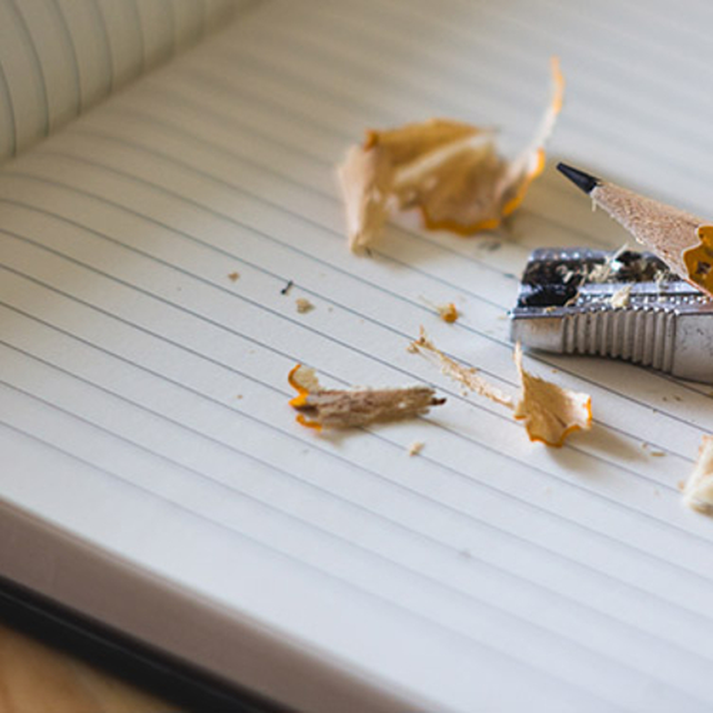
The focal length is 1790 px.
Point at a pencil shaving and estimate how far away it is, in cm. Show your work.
Position in the image: (441, 176)
Endpoints: (344, 198), (544, 147)
Apparent span = sqrt((544 - 344)**2 + (198 - 147)**2) = 206 px
Real span ~ 2.5 cm
Depth = focal length * real span / apparent span = 1790 * 2.5 / 206 = 21.7 cm
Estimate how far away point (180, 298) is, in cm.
19.6
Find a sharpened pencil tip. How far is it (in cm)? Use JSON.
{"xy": [579, 177], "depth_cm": 19.1}
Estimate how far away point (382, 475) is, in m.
0.179
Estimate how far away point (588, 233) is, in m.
0.212
